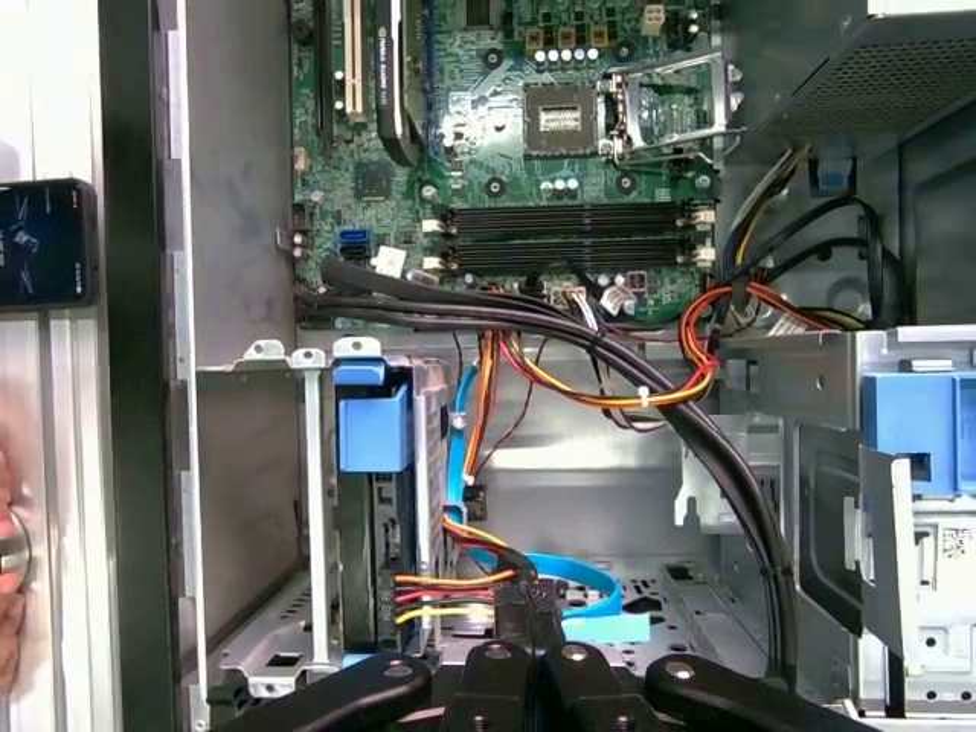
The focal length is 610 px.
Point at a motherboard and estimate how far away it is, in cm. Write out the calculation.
Position in the image: (516, 145)
Edge pixels: (293, 162), (712, 162)
Size in pixels = 712 − 293 = 419 px
Real size ≈ 24.2 cm
Distance from the camera = focal length × real size ÷ size in pixels = 610 × 24.2 ÷ 419 = 35.2 cm
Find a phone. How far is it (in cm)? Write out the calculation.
Position in the image: (49, 217)
Edge pixels: (48, 180), (48, 308)
Size in pixels = 308 − 180 = 128 px
Real size ≈ 8.0 cm
Distance from the camera = focal length × real size ÷ size in pixels = 610 × 8.0 ÷ 128 = 38.1 cm
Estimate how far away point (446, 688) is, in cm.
10.8
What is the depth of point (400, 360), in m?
0.23
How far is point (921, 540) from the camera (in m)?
0.20
